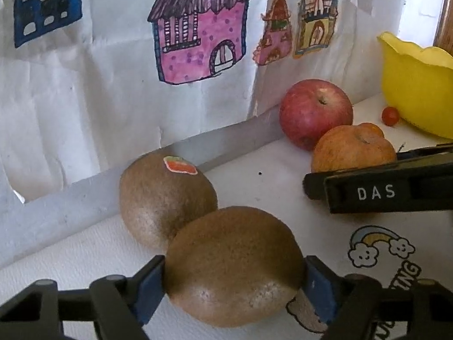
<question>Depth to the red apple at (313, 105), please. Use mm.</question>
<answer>264 mm</answer>
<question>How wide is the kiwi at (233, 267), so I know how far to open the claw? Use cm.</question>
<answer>5.8 cm</answer>
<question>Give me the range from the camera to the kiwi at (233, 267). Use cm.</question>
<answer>12.1 cm</answer>
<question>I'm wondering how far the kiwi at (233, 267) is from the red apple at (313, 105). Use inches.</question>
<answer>7.4 in</answer>
